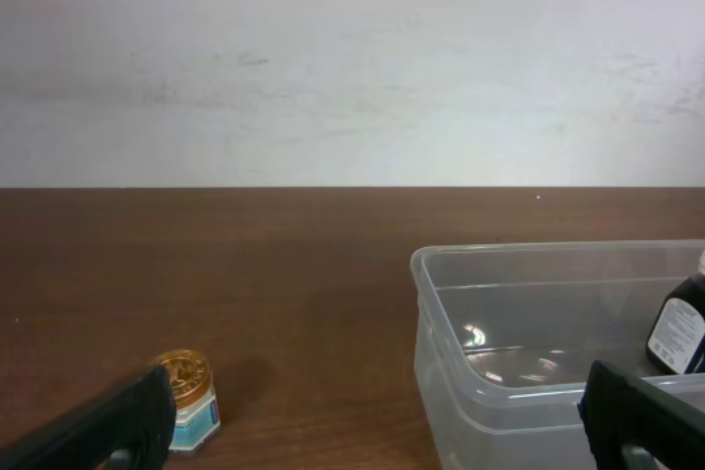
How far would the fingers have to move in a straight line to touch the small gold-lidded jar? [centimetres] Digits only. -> 19.7
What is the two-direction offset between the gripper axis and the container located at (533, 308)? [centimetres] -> right: 11.8, then down: 12.5
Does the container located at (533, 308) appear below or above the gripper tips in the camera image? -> above
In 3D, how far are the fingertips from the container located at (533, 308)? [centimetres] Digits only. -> 26.6
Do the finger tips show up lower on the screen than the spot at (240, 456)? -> no
